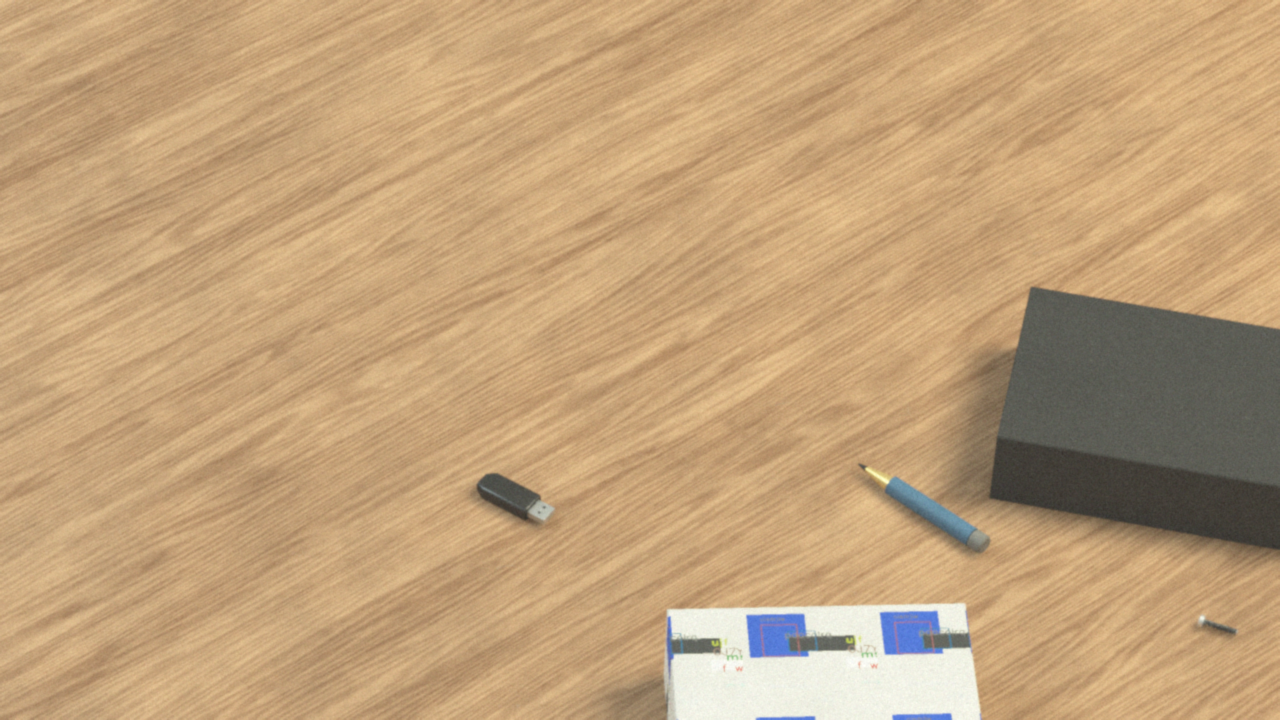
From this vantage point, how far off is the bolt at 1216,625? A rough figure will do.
2.6 m.

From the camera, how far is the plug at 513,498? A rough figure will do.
2.6 m.

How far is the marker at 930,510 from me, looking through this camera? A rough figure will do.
2.6 m.

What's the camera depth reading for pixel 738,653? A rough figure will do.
2.5 m.

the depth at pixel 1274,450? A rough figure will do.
2.6 m.

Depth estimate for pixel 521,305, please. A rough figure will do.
2.7 m.

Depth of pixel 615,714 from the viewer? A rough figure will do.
2.5 m.

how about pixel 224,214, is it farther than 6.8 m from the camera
No.

